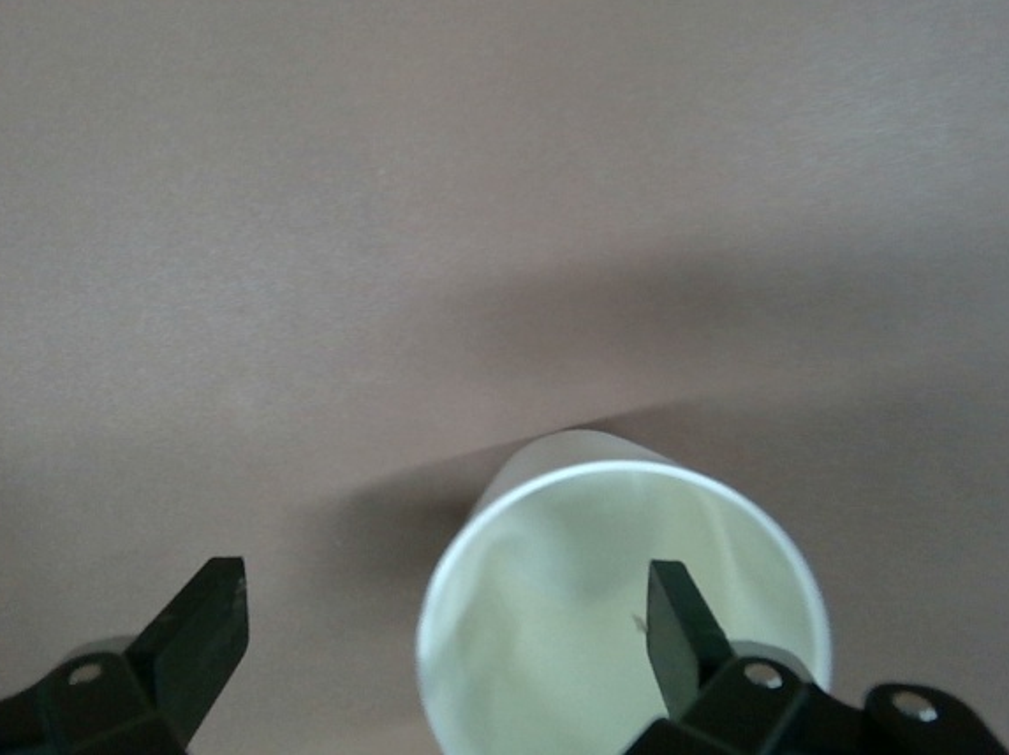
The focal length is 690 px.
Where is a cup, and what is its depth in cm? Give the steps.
Position in the image: (532, 659)
Edges: (415, 647), (783, 532)
Size in pixels = sqrt((783 - 415)^2 + (647 - 532)^2) = 386 px
True size: about 9.4 cm
Depth = focal length * true size / size in pixels = 690 * 9.4 / 386 = 16.8 cm
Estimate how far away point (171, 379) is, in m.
0.212
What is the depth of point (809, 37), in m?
0.201
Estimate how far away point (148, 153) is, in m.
0.208
